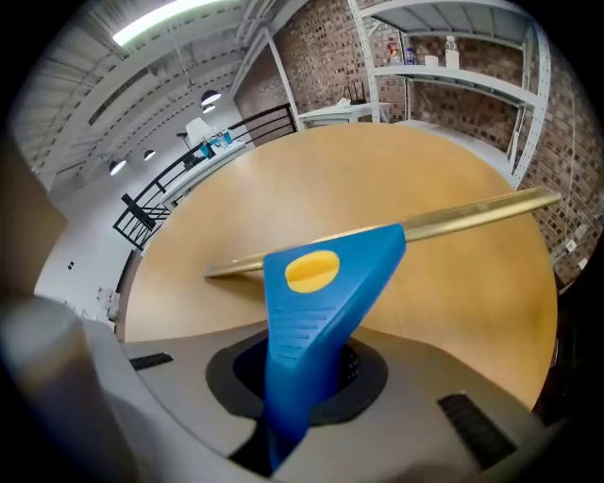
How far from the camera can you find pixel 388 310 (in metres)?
0.10

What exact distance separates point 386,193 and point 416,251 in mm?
104

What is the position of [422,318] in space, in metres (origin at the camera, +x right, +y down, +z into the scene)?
(0.100, 0.063, 0.088)

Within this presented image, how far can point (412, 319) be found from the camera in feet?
0.30

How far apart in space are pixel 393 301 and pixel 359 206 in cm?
13.0

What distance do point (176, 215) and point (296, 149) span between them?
48.1 cm

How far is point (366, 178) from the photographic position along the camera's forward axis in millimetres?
221

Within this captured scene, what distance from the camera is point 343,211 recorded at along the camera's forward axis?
188mm

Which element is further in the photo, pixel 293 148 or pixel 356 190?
pixel 293 148

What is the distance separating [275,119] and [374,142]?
11.322ft

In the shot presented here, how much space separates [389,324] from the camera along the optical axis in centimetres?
9.6

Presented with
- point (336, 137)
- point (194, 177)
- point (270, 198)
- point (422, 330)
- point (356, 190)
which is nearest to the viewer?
point (422, 330)

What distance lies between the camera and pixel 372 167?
0.781ft

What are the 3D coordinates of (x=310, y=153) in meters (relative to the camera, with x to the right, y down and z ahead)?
(0.022, -0.252, 0.359)

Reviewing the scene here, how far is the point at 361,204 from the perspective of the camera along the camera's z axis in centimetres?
18.7

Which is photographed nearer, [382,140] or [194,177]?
[382,140]

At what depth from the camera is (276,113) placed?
2.48 metres
